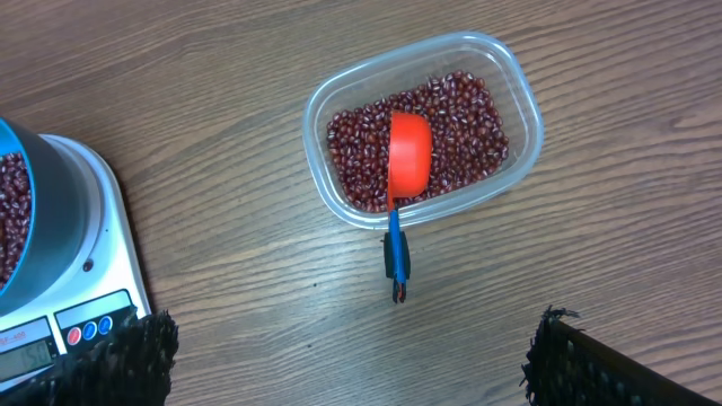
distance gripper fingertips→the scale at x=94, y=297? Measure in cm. 31.0cm
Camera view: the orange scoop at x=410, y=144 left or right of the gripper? Right
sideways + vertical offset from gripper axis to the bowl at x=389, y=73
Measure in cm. Right by 2.2cm and up by 4.4cm
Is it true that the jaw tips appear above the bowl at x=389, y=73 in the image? No
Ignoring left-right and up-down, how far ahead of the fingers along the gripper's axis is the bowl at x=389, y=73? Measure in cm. 21.4cm
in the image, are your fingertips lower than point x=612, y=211 Yes
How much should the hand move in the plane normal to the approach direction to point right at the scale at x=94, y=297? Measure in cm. Left by 22.3cm and down by 13.0cm
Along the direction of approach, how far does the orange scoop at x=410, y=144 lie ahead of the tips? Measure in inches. 6.8in
